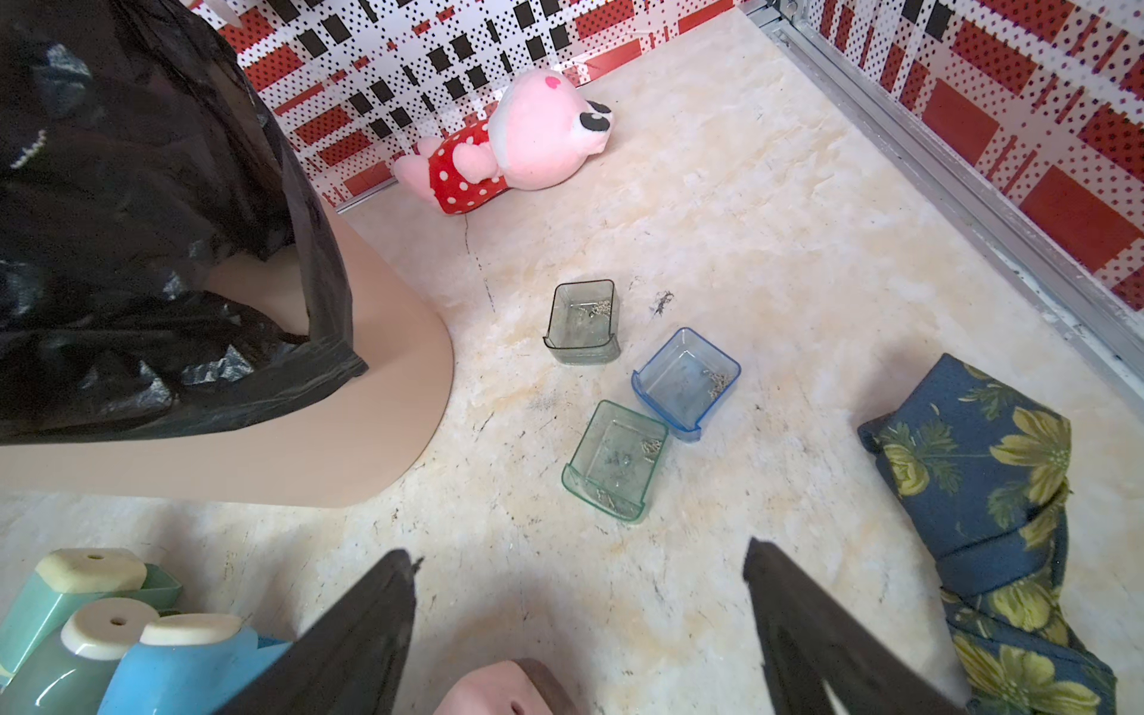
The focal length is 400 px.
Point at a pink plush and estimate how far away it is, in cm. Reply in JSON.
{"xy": [522, 150], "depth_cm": 35.5}
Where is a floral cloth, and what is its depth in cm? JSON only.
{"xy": [971, 448], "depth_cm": 19.3}
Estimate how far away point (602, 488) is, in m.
0.28
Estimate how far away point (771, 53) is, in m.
0.41
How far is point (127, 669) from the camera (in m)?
0.24
